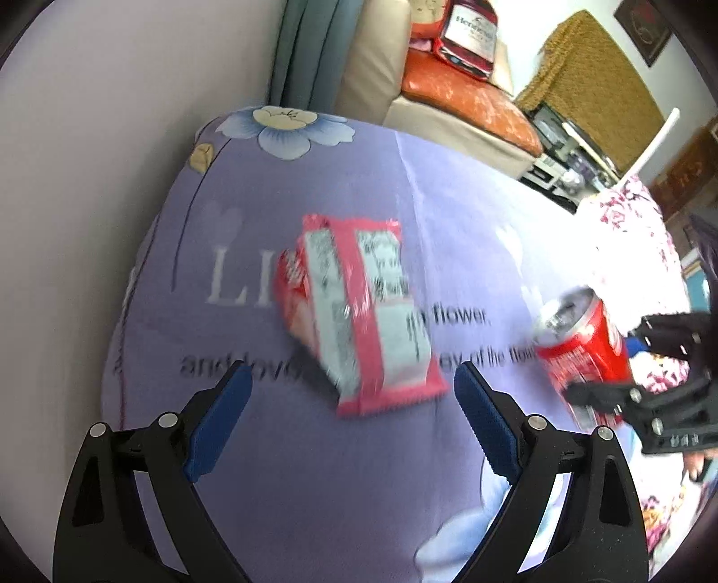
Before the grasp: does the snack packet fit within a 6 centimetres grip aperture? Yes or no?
No
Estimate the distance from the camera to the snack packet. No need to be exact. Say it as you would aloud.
Fifteen centimetres
